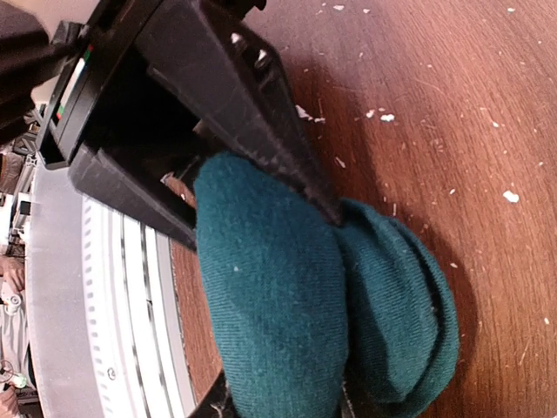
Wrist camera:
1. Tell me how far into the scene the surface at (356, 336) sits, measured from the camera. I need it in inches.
3 in or so.
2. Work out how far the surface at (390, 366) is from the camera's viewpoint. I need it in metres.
It's about 0.07 m away.
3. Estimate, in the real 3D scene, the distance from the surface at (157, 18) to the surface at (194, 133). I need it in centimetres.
approx 6 cm
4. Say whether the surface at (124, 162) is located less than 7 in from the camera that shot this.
yes
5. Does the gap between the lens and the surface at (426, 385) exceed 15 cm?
no
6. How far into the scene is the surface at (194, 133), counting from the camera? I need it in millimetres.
Depth: 123 mm.
